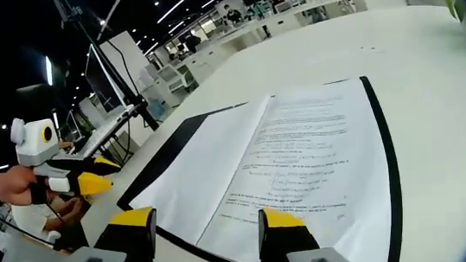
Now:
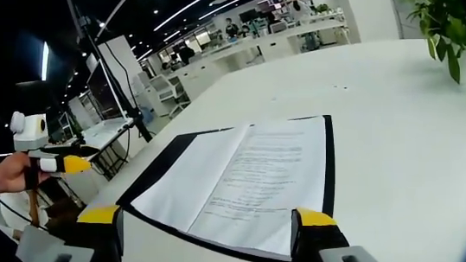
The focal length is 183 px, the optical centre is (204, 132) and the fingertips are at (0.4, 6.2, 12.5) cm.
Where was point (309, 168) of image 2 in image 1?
[360, 140]
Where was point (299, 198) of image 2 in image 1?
[359, 185]
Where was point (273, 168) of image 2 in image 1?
[311, 144]
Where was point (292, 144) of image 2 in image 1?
[330, 112]
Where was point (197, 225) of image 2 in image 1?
[210, 234]
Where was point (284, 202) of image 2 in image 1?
[337, 194]
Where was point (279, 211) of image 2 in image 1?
[333, 208]
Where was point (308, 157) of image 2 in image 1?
[355, 127]
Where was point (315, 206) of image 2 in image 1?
[381, 193]
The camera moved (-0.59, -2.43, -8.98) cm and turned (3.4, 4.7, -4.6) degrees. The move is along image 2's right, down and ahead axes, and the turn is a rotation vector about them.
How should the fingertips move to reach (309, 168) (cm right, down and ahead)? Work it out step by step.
Same point in image 1: (360, 140)
Lens distortion: too large to triangulate
Depth by eye ≈ 24.9 cm
Right of the camera ≈ 16.4 cm
Down from the camera ≈ 5.6 cm
From the fingertips = (right, down, depth) - fingertips = (16.4, 5.6, 24.9) - (0.4, 6.2, 12.5) = (16.0, -0.6, 12.4) cm
Between the fingers? no
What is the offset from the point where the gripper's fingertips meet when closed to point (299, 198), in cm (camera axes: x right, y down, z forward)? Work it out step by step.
Same point in image 1: (359, 185)
Lens distortion: too large to triangulate
Depth by eye ≈ 21.2 cm
Right of the camera ≈ 12.9 cm
Down from the camera ≈ 9.0 cm
From the fingertips = (right, down, depth) - fingertips = (12.9, 9.0, 21.2) - (0.4, 6.2, 12.5) = (12.5, 2.8, 8.7) cm
Between the fingers? no
